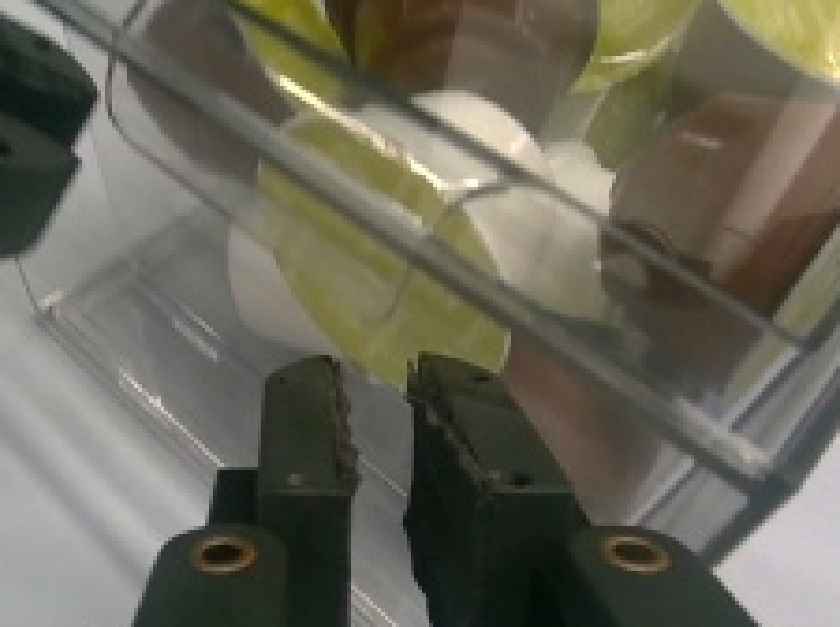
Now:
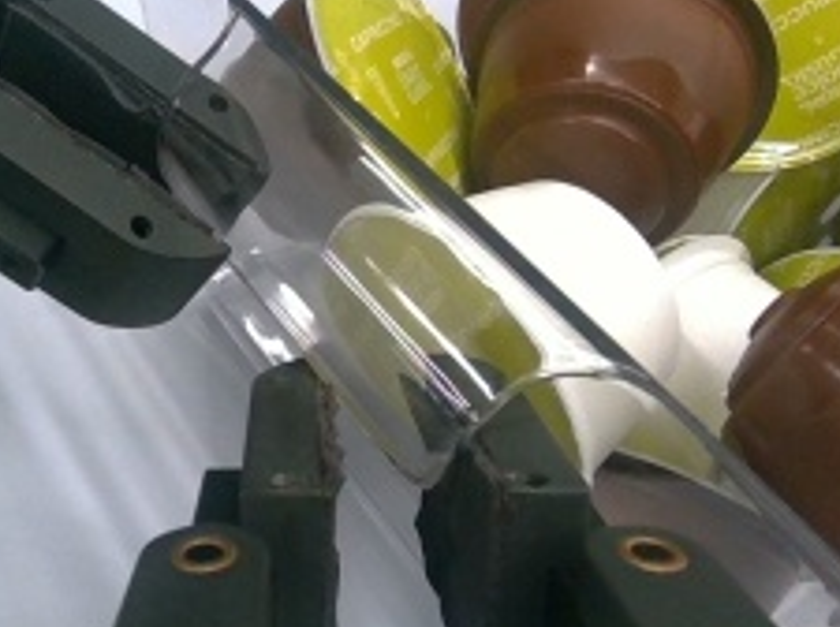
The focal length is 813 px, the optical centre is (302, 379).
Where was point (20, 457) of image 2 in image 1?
out of view
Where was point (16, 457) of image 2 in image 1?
out of view
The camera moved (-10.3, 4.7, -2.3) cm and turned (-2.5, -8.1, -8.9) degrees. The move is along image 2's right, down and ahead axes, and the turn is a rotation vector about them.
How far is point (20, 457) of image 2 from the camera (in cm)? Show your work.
Same point in image 1: out of view, so can't triangulate
Estimated depth ≈ 18.8 cm
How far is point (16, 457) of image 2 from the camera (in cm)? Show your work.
Same point in image 1: out of view, so can't triangulate
Estimated depth ≈ 18.8 cm
